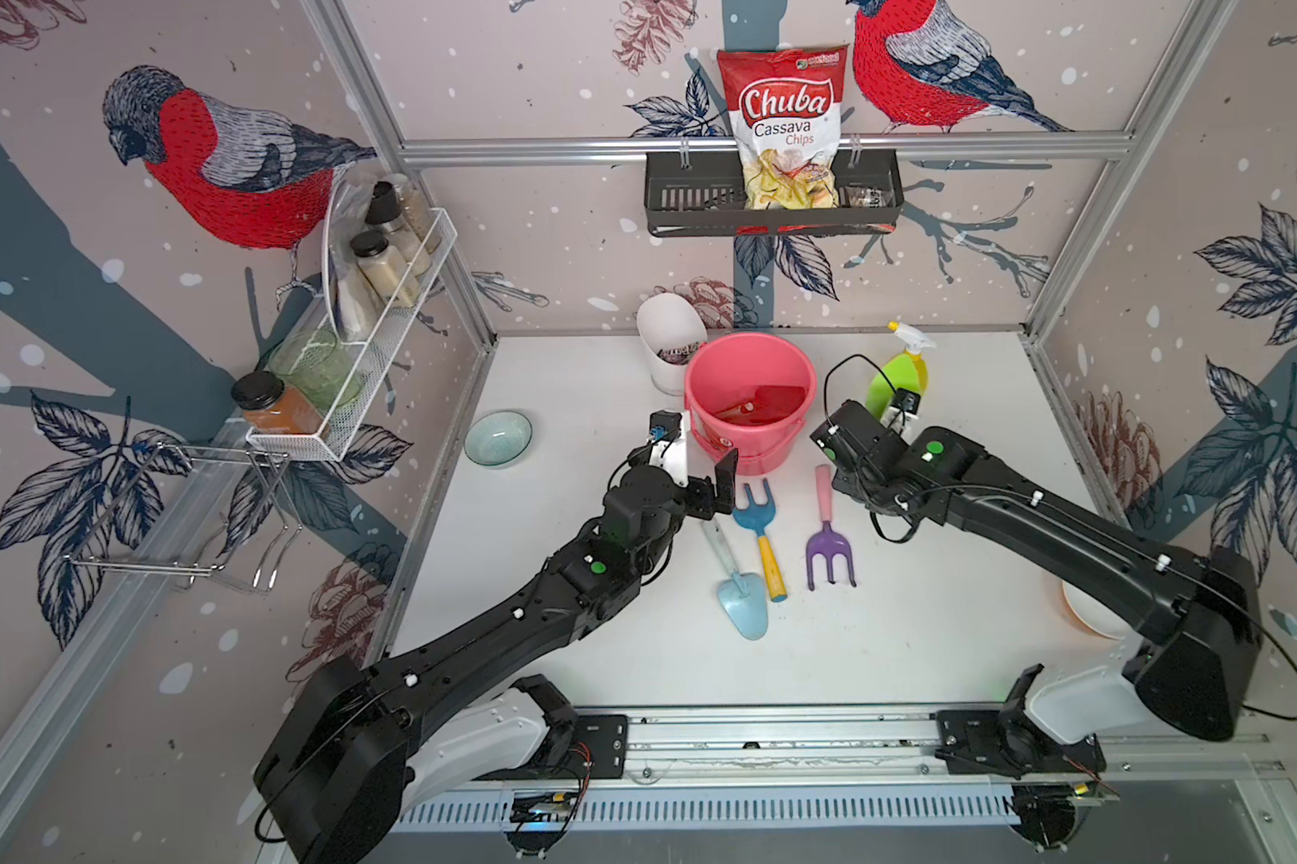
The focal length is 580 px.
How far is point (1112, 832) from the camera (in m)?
0.68
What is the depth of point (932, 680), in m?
0.80
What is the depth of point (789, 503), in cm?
97.1
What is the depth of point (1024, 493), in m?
0.50
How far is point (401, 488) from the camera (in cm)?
98.1
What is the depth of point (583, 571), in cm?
59.0
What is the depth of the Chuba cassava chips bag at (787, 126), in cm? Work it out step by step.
True size ≈ 16.1 cm
Endpoints: (732, 126), (842, 126)
Size in the image = 842 - 732 = 110 px
Distance = focal length × true size / size in the image = 580 × 16.1 / 110 = 84.9 cm
